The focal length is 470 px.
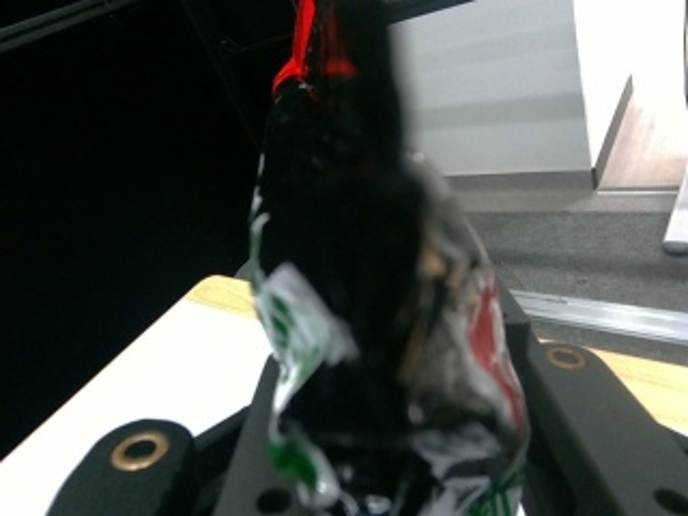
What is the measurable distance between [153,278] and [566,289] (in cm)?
109.7

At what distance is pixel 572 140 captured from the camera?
57.34 inches

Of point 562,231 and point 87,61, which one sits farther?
point 562,231

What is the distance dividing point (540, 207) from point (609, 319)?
53.5 cm

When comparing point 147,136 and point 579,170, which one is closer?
point 147,136

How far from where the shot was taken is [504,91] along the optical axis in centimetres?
146.6

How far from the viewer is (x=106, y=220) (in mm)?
1143

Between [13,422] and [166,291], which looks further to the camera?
[166,291]

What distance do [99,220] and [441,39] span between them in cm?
112.0

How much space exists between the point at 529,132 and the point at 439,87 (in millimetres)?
337

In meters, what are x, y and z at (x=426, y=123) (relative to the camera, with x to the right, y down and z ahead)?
(0.303, -0.490, 1.692)

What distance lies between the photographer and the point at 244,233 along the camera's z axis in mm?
1475

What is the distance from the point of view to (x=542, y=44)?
1.315 meters

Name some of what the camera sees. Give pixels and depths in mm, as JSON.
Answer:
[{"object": "bag", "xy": [383, 323], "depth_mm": 50}]

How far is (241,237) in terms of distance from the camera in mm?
1467

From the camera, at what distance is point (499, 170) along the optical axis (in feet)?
5.461

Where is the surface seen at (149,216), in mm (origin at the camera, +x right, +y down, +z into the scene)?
(-502, -108, 1227)

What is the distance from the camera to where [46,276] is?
3.450ft
